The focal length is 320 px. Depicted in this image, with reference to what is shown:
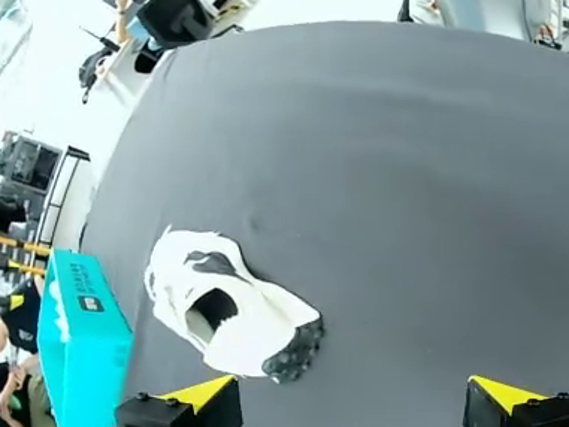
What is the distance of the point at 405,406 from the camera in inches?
9.00

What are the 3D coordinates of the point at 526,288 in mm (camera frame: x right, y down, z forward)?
(200, 58, 201)

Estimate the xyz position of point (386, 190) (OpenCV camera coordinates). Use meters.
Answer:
(0.103, -0.025, 0.311)

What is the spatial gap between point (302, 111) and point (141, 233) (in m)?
0.402

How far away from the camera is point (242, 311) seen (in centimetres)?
26.8

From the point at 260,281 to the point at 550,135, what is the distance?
353 mm

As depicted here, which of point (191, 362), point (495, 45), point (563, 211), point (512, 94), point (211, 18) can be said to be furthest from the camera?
point (211, 18)

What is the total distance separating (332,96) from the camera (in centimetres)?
40.2

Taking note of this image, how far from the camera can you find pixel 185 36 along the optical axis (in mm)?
2023

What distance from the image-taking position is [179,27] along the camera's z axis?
1.935m

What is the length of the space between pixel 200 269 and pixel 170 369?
0.747 ft

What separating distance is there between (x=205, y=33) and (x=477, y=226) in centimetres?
248.4

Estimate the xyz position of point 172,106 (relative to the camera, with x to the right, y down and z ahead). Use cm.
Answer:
(-28.2, -26.4, 71.2)

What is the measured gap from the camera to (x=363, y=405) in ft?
0.826

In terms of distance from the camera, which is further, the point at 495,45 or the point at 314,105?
the point at 314,105

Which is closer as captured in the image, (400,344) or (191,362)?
(400,344)

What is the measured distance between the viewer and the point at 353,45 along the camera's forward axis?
41.7 cm

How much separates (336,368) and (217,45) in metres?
0.745

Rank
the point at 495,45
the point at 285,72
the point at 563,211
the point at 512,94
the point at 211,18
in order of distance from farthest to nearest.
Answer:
the point at 211,18
the point at 285,72
the point at 495,45
the point at 512,94
the point at 563,211

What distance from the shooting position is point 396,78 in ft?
1.153

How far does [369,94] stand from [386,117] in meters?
0.047

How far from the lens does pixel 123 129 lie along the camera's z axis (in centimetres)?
93.2
